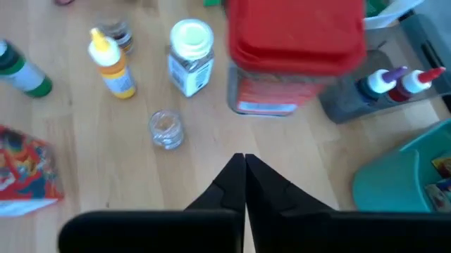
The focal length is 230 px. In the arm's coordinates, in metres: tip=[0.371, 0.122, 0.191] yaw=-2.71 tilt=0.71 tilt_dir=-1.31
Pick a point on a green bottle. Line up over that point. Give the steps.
Green bottle: at (25, 74)
Going straight down, the gripper lands at: (209, 189)
Gap right in the picture ≈ -0.218 m
Gap up in the picture ≈ 0.120 m
Picture right, in the arm's axes = (cos(yaw), sin(yaw)) = (cos(-2.71), sin(-2.71)) = (-0.908, -0.418)
Picture up, in the arm's axes = (-sin(yaw), cos(yaw)) = (0.418, -0.908)
Move = gap right × picture right + gap up × picture up = -0.218 × (-0.908, -0.418) + 0.120 × (0.418, -0.908) = (0.248, -0.018) m
New position = tip + move = (0.371, 0.122) + (0.248, -0.018) = (0.619, 0.104) m
Distance to move = √(0.248² + (-0.018)²) = 0.249 m
Lined up before the move (within 0.02 m)? 0.249 ≥ 0.02, so no
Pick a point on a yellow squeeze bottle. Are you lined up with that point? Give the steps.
Yellow squeeze bottle: at (113, 67)
Going straight down, the gripper lands at: (209, 189)
Gap right in the picture ≈ -0.116 m
Gap up in the picture ≈ 0.122 m
Picture right, in the arm's axes = (cos(yaw), sin(yaw)) = (cos(-2.71), sin(-2.71)) = (-0.908, -0.418)
Picture up, in the arm's axes = (-sin(yaw), cos(yaw)) = (0.418, -0.908)
Move = gap right × picture right + gap up × picture up = -0.116 × (-0.908, -0.418) + 0.122 × (0.418, -0.908) = (0.156, -0.062) m
New position = tip + move = (0.371, 0.122) + (0.156, -0.062) = (0.527, 0.060) m
Distance to move = √(0.156² + (-0.062)²) = 0.168 m
Lined up (within 0.02 m)? 0.168 ≥ 0.02, so no
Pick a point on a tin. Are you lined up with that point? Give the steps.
Tin: at (296, 57)
Going straight down, the gripper lands at: (209, 189)
Gap right in the picture ≈ 0.007 m
Gap up in the picture ≈ 0.028 m
Picture right, in the arm's axes = (cos(yaw), sin(yaw)) = (cos(-2.71), sin(-2.71)) = (-0.908, -0.418)
Picture up, in the arm's axes = (-sin(yaw), cos(yaw)) = (0.418, -0.908)
Move = gap right × picture right + gap up × picture up = 0.007 × (-0.908, -0.418) + 0.028 × (0.418, -0.908) = (0.005, -0.028) m
New position = tip + move = (0.371, 0.122) + (0.005, -0.028) = (0.376, 0.094) m
Distance to move = √(0.005² + (-0.028)²) = 0.028 m
Lined up (within 0.02 m)? 0.028 ≥ 0.02, so no
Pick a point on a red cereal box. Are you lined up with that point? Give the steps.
Red cereal box: at (25, 172)
Going straight down, the gripper lands at: (209, 189)
Gap right in the picture ≈ -0.181 m
Gap up in the picture ≈ 0.009 m
Picture right, in the arm's axes = (cos(yaw), sin(yaw)) = (cos(-2.71), sin(-2.71)) = (-0.908, -0.418)
Picture up, in the arm's axes = (-sin(yaw), cos(yaw)) = (0.418, -0.908)
Move = gap right × picture right + gap up × picture up = -0.181 × (-0.908, -0.418) + 0.009 × (0.418, -0.908) = (0.168, 0.067) m
New position = tip + move = (0.371, 0.122) + (0.168, 0.067) = (0.539, 0.189) m
Distance to move = √(0.168² + 0.067²) = 0.181 m
Lined up (within 0.02 m)? 0.181 ≥ 0.02, so no
